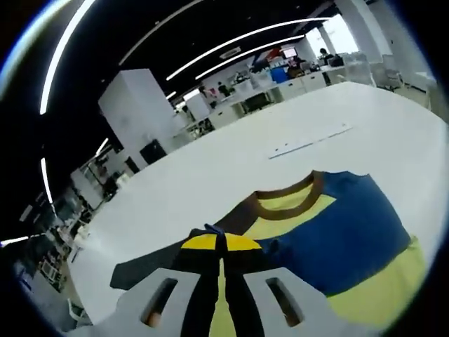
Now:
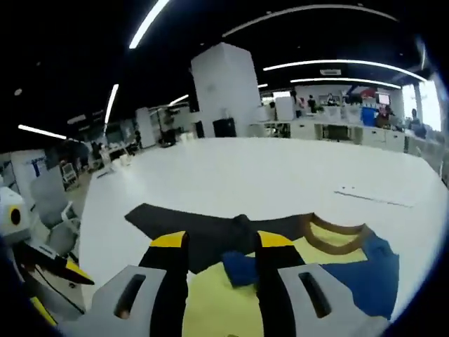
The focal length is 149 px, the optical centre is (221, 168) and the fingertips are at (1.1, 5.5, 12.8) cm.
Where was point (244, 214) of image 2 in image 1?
[197, 227]
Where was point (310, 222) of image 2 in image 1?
[258, 200]
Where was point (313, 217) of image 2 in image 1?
[259, 194]
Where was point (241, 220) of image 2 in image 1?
[197, 234]
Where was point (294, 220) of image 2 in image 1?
[242, 207]
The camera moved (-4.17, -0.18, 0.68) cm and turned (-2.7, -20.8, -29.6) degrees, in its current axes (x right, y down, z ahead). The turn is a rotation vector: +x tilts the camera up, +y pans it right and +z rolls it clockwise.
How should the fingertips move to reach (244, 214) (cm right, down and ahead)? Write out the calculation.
Same point in image 1: (197, 227)
Lens distortion: too large to triangulate
Estimated depth ≈ 28.2 cm
Right of the camera ≈ 4.5 cm
Down from the camera ≈ 9.0 cm
Offset = (right, down, depth) - fingertips = (4.5, 9.0, 28.2) - (1.1, 5.5, 12.8) = (3.4, 3.5, 15.4) cm
Is that point where the fingertips would close? no
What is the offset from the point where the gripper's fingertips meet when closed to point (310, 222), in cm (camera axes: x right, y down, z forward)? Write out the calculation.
Same point in image 1: (258, 200)
Lens distortion: too large to triangulate
Estimated depth ≈ 22.8 cm
Right of the camera ≈ 16.5 cm
Down from the camera ≈ 10.0 cm
Offset = (right, down, depth) - fingertips = (16.5, 10.0, 22.8) - (1.1, 5.5, 12.8) = (15.4, 4.5, 10.0) cm
Is that point where the fingertips would close? no
